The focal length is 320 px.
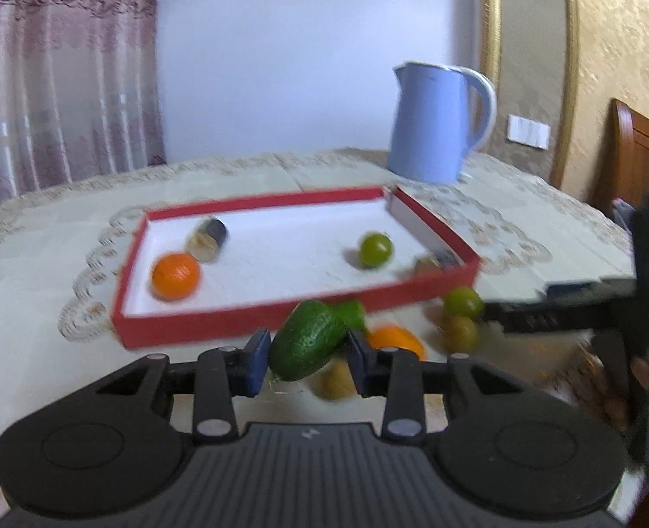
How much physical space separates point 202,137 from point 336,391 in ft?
4.073

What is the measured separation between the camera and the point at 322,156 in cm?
67.7

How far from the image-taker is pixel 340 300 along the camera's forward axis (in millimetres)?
227

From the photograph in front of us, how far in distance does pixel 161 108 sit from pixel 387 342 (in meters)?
1.340

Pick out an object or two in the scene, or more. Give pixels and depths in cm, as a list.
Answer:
- round green fruit (376, 250): 30.0 cm
- tablecloth (36, 285): 24.6 cm
- red tray (215, 328): 21.3 cm
- dark cut stub (209, 239): 28.6 cm

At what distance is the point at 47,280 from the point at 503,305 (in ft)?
1.429

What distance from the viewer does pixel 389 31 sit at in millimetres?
890

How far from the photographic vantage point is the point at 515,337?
234 millimetres

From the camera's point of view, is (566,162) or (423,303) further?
(566,162)

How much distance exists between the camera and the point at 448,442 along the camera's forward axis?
54mm

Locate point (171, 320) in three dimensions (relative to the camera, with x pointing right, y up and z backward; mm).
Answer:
(-101, -38, -197)

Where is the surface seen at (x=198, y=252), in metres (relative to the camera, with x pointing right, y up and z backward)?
(-0.120, 0.011, -0.293)

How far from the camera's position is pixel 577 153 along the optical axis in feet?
2.919

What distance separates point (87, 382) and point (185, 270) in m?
0.120

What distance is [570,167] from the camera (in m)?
0.918

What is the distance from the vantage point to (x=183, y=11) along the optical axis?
872mm

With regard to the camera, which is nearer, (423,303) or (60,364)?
(60,364)

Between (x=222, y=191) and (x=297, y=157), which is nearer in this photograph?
(x=222, y=191)
